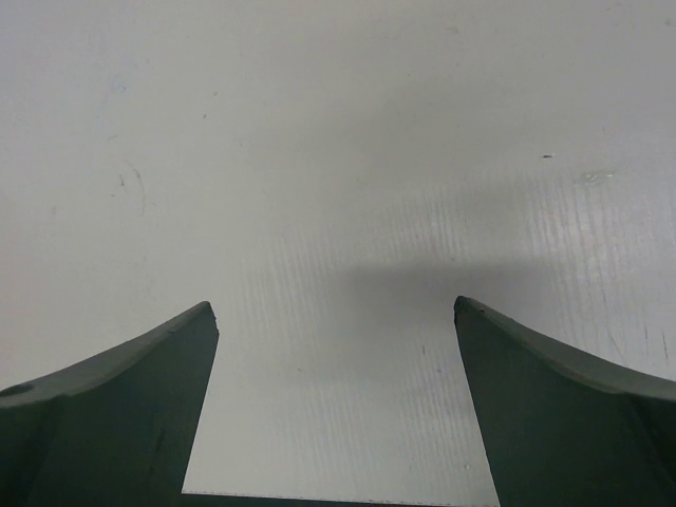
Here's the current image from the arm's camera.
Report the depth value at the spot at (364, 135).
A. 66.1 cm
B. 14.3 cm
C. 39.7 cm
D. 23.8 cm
D. 23.8 cm
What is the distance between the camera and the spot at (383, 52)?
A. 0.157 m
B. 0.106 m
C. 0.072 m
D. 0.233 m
D. 0.233 m
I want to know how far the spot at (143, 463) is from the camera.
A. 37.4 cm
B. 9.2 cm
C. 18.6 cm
B. 9.2 cm
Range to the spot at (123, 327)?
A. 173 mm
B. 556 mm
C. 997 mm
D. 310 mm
D. 310 mm
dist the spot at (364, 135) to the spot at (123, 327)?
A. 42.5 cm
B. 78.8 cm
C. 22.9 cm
C. 22.9 cm
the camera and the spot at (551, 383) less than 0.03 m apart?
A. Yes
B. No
B. No
